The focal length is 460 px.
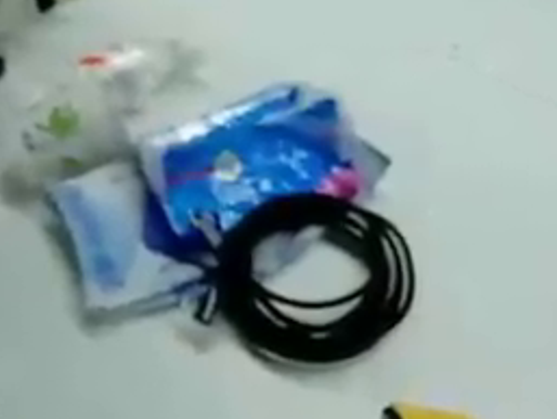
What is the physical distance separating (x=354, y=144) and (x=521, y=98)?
25.5 centimetres

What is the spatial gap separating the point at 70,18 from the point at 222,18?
0.676 ft

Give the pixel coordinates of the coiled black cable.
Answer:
[319,285]

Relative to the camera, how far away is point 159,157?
0.259 m

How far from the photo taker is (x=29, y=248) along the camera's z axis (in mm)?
264

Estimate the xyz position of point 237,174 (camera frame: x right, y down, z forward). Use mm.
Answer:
(-26, -22, 289)

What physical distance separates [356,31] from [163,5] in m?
0.249

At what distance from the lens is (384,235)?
26.8 centimetres

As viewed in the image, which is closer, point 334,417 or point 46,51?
point 334,417

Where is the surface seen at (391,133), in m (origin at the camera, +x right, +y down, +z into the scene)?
(0.094, -0.061, 0.365)

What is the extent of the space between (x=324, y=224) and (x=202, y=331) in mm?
97

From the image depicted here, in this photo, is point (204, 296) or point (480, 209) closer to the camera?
point (204, 296)

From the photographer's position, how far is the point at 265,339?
0.734ft

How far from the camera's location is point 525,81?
453mm

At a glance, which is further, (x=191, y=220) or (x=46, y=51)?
(x=46, y=51)

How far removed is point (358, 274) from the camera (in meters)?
0.267

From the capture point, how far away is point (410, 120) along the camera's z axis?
38.0 cm

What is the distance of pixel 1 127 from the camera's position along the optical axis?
35.3 centimetres
